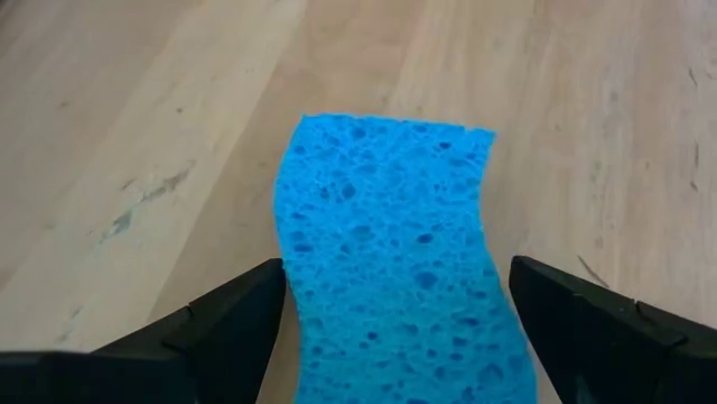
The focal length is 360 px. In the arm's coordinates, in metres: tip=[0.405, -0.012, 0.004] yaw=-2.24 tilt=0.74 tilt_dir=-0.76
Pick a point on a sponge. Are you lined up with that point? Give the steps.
Sponge: pixel (387, 226)
Where the gripper would land if lowered straight down: (394, 269)
Offset right in the picture ~ -0.004 m
Offset up in the picture ~ 0.010 m
Picture right, in the arm's axes = (cos(yaw), sin(yaw)) = (cos(-2.24), sin(-2.24)) = (-0.620, -0.784)
Picture up, in the arm's axes = (-sin(yaw), cos(yaw)) = (0.784, -0.620)
Move = offset right * picture right + offset up * picture up = -0.004 * (-0.620, -0.784) + 0.010 * (0.784, -0.620) = (0.010, -0.003) m
Goal = tip + move = (0.405, -0.012) + (0.010, -0.003) = (0.415, -0.015) m
Distance to move = sqrt(0.010**2 + (-0.003)**2) = 0.010 m
Lined up (within 0.02 m)? 0.010 < 0.02, so yes
